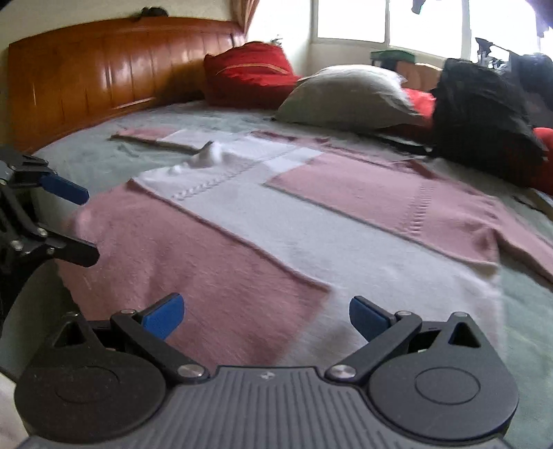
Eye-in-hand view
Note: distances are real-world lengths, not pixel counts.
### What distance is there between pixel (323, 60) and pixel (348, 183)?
2587 millimeters

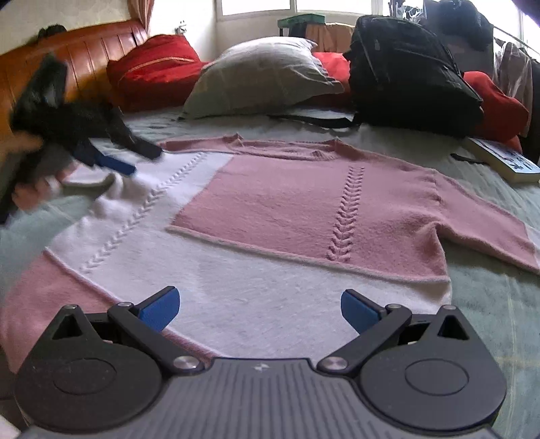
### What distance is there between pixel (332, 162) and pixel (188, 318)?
290 millimeters

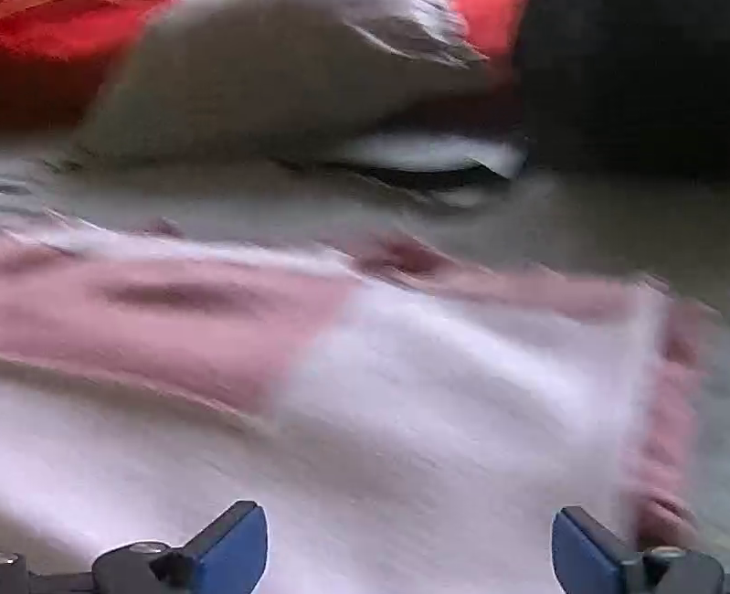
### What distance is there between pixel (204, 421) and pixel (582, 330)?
169 millimeters

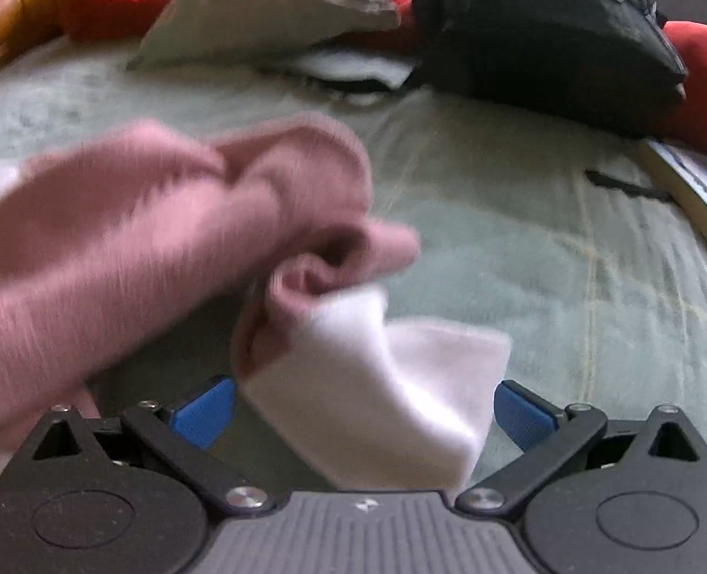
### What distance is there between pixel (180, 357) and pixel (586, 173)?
388 millimeters

